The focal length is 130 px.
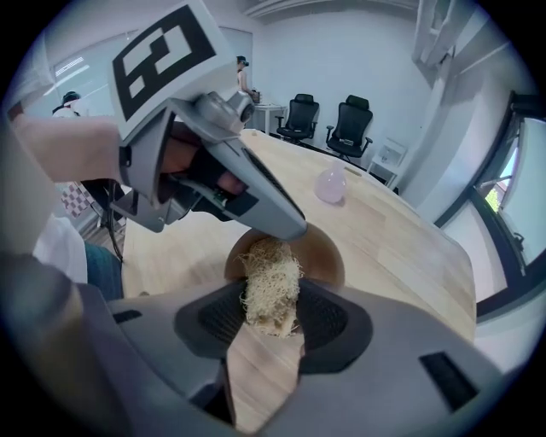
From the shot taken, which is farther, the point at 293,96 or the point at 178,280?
the point at 293,96

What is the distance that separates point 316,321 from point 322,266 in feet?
0.195

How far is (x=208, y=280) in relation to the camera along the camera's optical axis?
174 millimetres

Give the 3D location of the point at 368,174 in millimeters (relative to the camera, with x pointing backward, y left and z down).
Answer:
(-431, -378, -163)

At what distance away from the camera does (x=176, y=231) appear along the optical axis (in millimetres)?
227

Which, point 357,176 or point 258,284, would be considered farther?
point 357,176

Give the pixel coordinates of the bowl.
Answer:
[328, 255]

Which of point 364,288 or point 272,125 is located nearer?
point 364,288

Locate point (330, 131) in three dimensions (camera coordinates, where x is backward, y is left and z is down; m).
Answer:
(-1.586, -0.837, -1.236)

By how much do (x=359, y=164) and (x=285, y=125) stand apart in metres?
1.508

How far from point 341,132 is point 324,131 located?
1.283 ft

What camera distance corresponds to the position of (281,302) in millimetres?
86

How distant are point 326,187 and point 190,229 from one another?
31.6cm

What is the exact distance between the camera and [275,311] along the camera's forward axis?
0.277 ft

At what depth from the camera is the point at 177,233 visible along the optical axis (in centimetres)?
22.5

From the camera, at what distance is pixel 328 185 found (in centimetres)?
28.7

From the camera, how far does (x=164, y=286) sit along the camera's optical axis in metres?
0.157

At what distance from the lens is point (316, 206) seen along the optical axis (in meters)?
0.290
